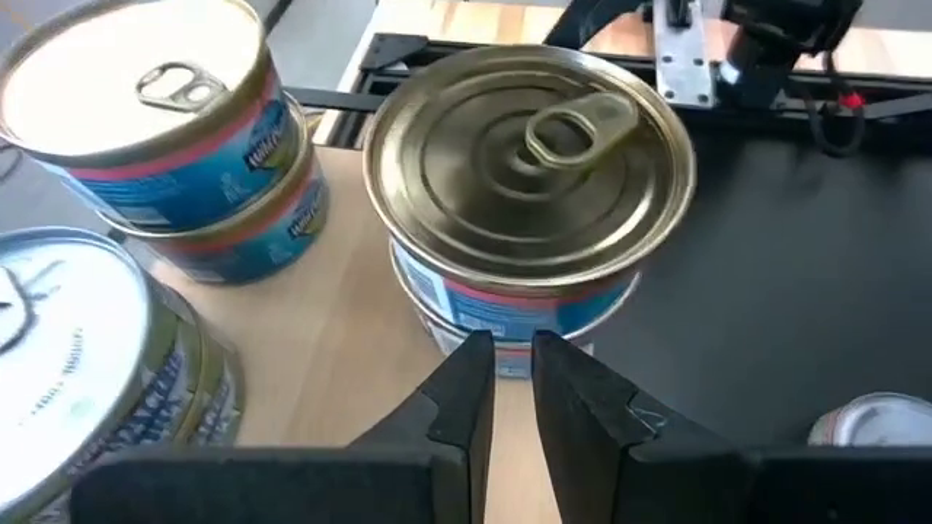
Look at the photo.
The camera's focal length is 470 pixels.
<question>How far ahead along the tool axis is the tin located at (x=238, y=249) from the TCP? (Unit: inches)</question>
<answer>3.0</answer>
<question>Is the gripper currently to the right of the silver lid located at (x=69, y=364), so that it must move left? (yes/no)</question>
<answer>yes</answer>
<question>how far r the fingers from the can located at (x=160, y=128)
(Unit: inches)</question>
<answer>4.8</answer>
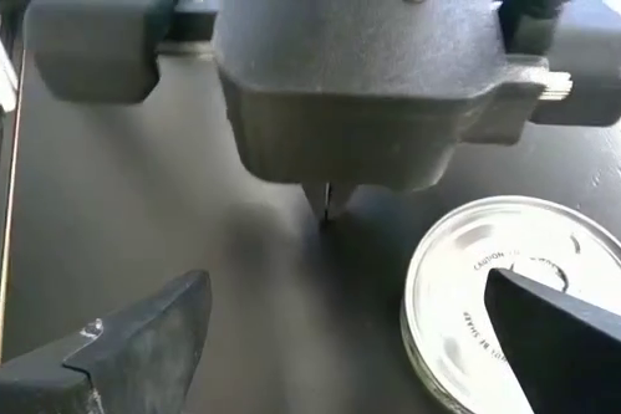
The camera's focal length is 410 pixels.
<question>How far ahead along the tool axis is the can located at (x=519, y=234) from the TCP? (Unit: inches)</question>
<answer>2.7</answer>
<question>Is the gripper currently to the right of the can located at (x=519, y=234), so that it must move left? (yes/no)</question>
<answer>no</answer>
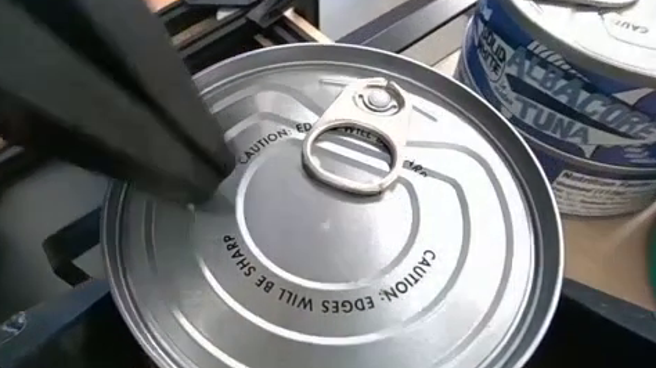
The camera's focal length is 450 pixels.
<question>How far ahead along the tool axis is the tin located at (x=599, y=53) from the TCP? (Unit: inches)</question>
<answer>0.7</answer>
<question>Is the gripper currently to the right of the tin located at (x=599, y=53), so that it must move left? (yes/no)</question>
<answer>no</answer>
